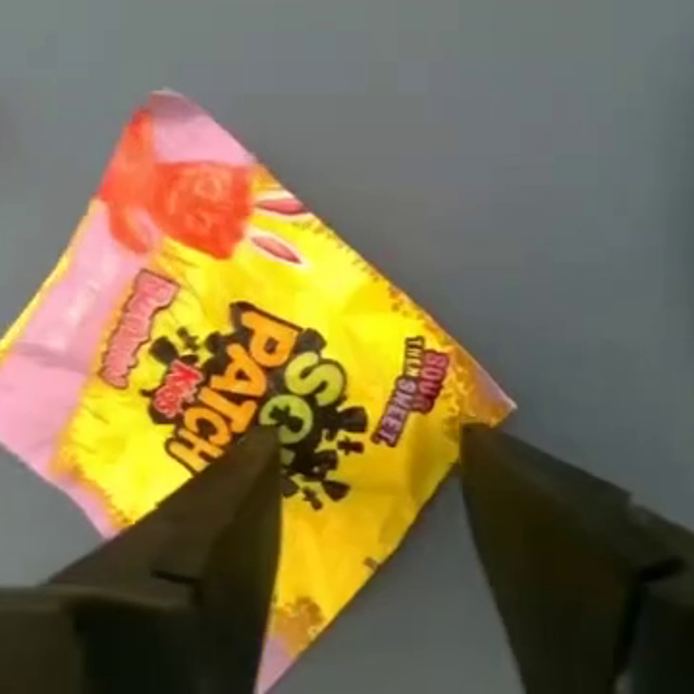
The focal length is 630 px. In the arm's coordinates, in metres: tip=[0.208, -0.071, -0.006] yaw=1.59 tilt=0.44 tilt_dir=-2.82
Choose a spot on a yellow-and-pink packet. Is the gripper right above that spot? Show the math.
Yellow-and-pink packet: at (249, 367)
Where the gripper would land: (366, 462)
Gap right in the picture: about -0.020 m
Gap up in the picture: about 0.016 m
Picture right, in the arm's axes = (cos(yaw), sin(yaw)) = (cos(1.59), sin(1.59)) = (-0.019, 1.000)
Picture up, in the arm's axes = (-sin(yaw), cos(yaw)) = (-1.000, -0.019)
Move = gap right * picture right + gap up * picture up = -0.020 * (-0.019, 1.000) + 0.016 * (-1.000, -0.019) = (-0.016, -0.020) m
New position = tip + move = (0.208, -0.071) + (-0.016, -0.020) = (0.192, -0.091) m
Length of the move = sqrt((-0.016)^2 + (-0.020)^2) = 0.026 m
Lined up (within 0.02 m)? 0.026 >= 0.02, so no
